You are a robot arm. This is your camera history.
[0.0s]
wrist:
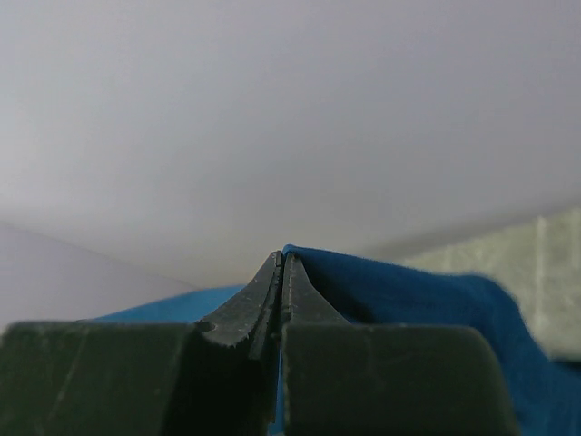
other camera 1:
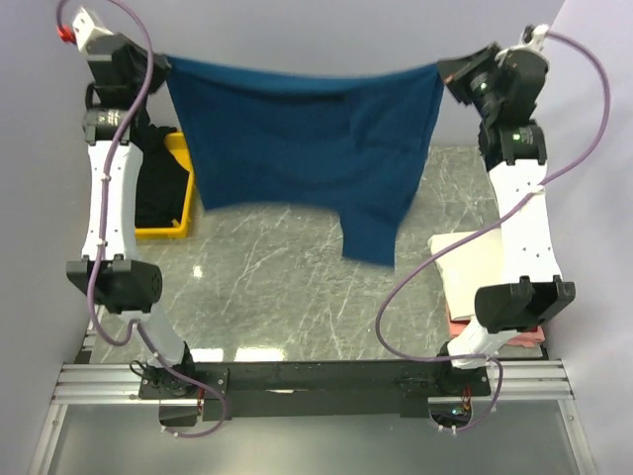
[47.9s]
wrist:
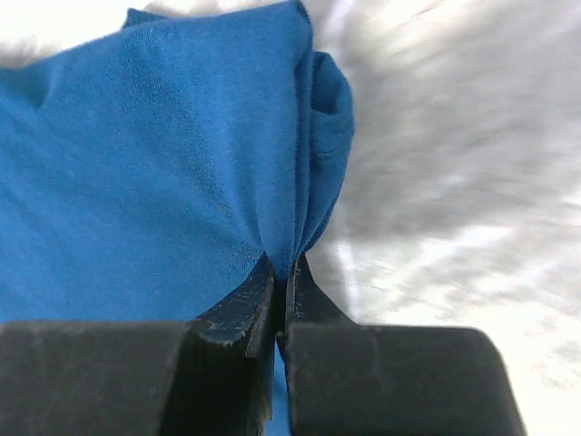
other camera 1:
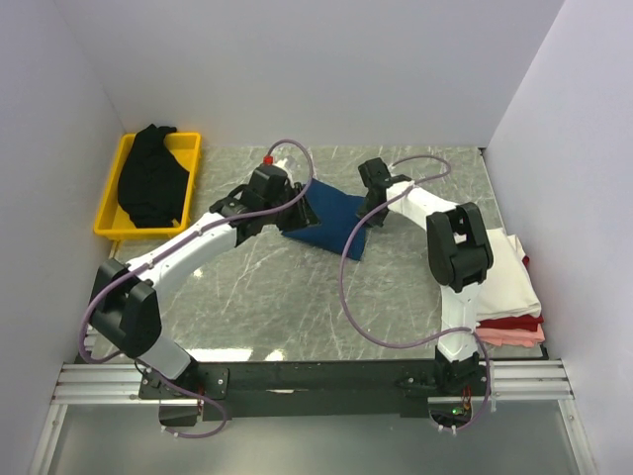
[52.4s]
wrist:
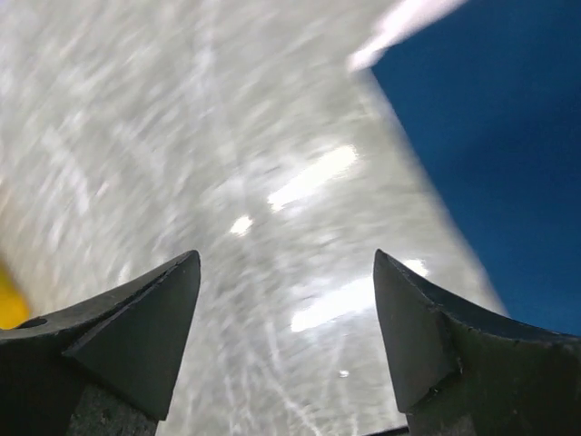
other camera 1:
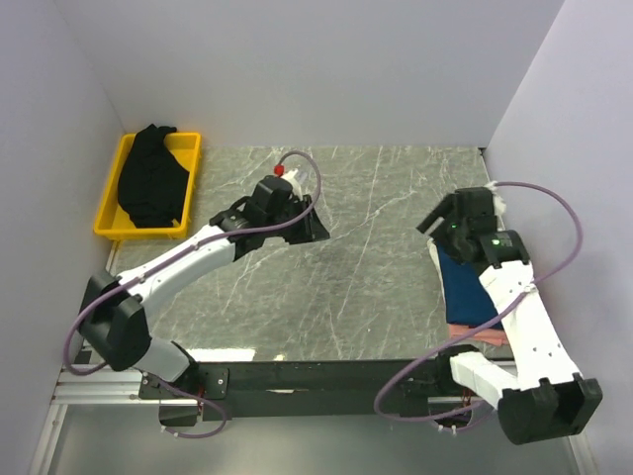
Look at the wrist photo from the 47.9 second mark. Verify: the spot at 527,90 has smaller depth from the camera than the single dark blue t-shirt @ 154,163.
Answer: Yep
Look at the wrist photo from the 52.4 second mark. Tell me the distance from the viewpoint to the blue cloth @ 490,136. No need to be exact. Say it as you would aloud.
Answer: Two hundred fourteen millimetres
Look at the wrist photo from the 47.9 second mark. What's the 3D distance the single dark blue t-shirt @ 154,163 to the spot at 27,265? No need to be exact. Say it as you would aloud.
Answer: One hundred fourteen millimetres
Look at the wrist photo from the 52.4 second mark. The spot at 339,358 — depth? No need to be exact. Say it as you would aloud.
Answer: Three hundred seventy-nine millimetres
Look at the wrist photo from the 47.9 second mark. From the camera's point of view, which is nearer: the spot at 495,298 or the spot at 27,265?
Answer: The spot at 495,298
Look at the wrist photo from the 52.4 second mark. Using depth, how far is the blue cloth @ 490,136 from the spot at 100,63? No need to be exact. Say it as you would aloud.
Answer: Four hundred thirty-eight millimetres
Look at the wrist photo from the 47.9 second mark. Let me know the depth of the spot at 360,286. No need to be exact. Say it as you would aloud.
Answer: One hundred sixty-five millimetres
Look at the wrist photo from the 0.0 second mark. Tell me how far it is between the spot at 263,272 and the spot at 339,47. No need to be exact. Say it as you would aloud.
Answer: Three hundred seven millimetres
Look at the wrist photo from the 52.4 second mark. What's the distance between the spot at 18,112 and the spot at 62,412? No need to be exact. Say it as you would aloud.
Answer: Six hundred two millimetres
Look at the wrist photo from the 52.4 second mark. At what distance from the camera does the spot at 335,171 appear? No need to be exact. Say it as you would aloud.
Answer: Three hundred thirty-seven millimetres
